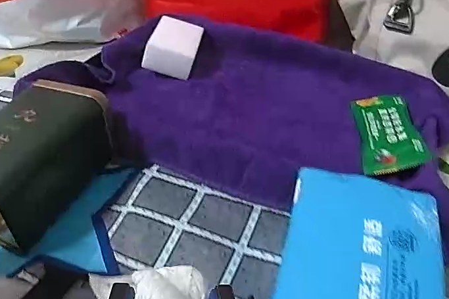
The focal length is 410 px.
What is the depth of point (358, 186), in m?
0.21
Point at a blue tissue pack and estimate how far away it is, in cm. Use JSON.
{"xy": [362, 267], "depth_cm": 17.1}
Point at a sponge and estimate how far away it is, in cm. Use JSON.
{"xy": [172, 44], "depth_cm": 39.2}
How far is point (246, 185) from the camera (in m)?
0.28
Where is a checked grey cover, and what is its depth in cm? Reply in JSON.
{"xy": [165, 219], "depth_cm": 27.9}
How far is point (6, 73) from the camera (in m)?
0.47
